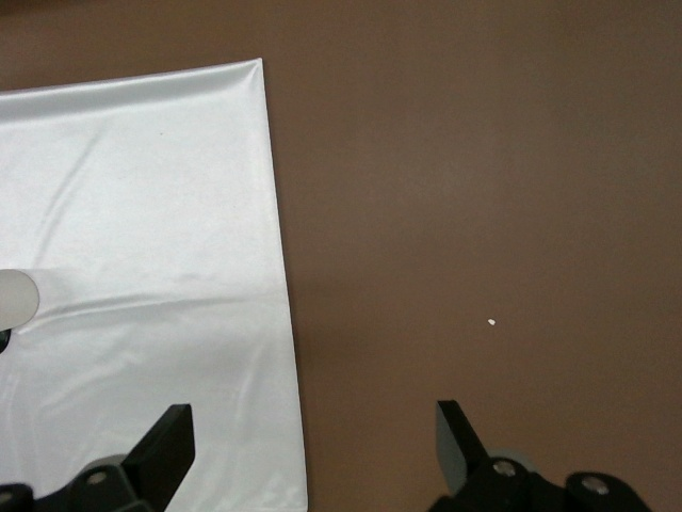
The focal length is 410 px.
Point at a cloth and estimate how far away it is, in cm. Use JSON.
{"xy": [141, 223], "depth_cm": 61.2}
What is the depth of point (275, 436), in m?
0.63
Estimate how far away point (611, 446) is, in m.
0.61
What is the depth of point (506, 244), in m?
0.59
